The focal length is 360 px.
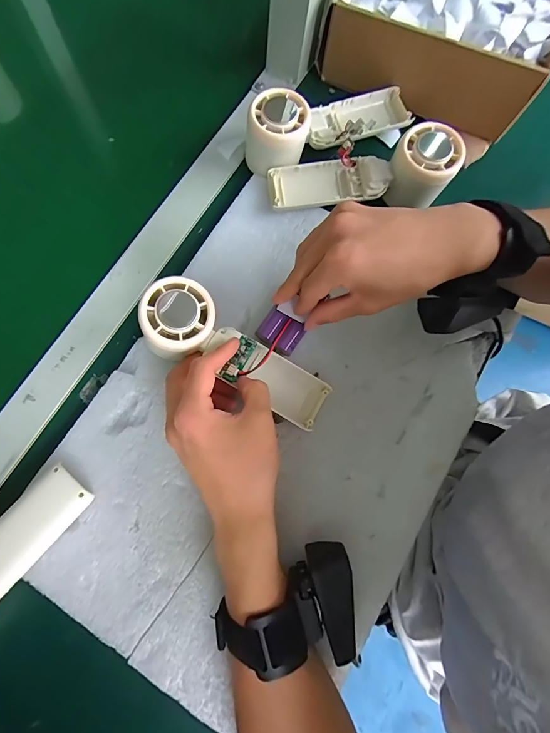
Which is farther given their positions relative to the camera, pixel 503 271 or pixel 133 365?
pixel 133 365

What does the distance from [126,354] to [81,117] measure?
1.969ft

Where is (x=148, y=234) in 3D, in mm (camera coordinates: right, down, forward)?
(-125, -129, 338)

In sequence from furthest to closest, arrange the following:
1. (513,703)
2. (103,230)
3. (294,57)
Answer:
(103,230) > (294,57) > (513,703)

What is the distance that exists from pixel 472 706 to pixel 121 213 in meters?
0.910

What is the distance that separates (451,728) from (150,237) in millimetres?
488

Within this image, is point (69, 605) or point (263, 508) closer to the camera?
point (263, 508)

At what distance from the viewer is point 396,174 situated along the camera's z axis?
33.6cm

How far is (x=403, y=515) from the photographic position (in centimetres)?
30.0

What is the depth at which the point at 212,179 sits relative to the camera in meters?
0.357

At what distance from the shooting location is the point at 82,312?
317 millimetres

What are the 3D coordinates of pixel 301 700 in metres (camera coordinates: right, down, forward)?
(0.015, 0.207, 0.230)

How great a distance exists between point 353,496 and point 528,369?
1.079 meters

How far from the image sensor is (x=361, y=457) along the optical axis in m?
0.308

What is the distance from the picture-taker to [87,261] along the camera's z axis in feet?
2.580

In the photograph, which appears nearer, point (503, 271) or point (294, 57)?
point (503, 271)

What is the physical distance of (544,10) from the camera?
0.361 meters

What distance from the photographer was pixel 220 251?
0.333 m

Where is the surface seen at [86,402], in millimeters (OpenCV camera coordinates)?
(-167, 31, 301)

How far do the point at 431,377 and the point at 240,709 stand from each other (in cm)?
27.9

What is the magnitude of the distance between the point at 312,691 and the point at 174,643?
103 millimetres

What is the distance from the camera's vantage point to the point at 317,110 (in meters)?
0.351

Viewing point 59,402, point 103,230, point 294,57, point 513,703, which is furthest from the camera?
point 103,230
